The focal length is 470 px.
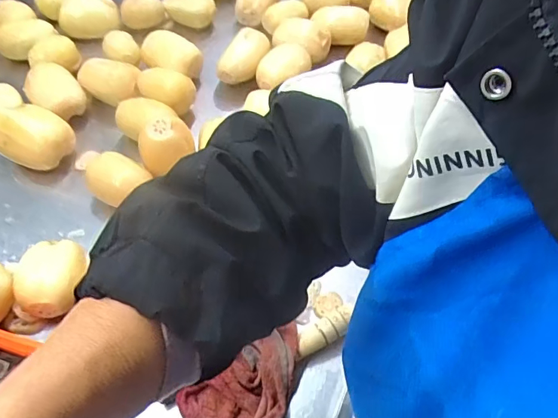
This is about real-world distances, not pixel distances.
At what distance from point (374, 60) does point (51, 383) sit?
2.261 feet

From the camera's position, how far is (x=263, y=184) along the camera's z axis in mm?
248

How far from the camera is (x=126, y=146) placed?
68.2 cm

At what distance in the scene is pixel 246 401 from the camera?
1.515 feet

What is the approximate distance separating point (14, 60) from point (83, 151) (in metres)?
0.232

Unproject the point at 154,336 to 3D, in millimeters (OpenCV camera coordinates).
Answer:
(-54, 55, 206)

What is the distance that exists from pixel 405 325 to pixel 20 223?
0.546 metres

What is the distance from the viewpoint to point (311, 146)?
0.763 ft

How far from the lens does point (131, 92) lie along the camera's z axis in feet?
2.291

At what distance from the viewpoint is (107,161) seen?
0.592 meters

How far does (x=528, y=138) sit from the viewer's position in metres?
0.166

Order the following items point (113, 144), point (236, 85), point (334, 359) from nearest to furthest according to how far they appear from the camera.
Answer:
point (334, 359) → point (113, 144) → point (236, 85)

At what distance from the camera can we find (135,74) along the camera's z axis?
2.309 ft

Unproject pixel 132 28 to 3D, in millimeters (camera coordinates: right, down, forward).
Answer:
(-260, -321, 846)

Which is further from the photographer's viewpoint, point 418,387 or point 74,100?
point 74,100

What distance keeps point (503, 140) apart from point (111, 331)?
0.172 meters

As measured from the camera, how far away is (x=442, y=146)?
7.57 inches

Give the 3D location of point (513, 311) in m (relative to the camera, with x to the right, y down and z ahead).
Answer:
(0.097, 0.042, 0.196)

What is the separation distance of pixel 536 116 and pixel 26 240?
0.600m

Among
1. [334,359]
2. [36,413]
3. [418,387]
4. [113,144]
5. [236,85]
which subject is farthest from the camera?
[236,85]

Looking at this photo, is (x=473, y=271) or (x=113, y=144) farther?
(x=113, y=144)

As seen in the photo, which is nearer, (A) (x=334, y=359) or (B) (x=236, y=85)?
(A) (x=334, y=359)

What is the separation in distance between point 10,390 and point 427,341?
6.99 inches
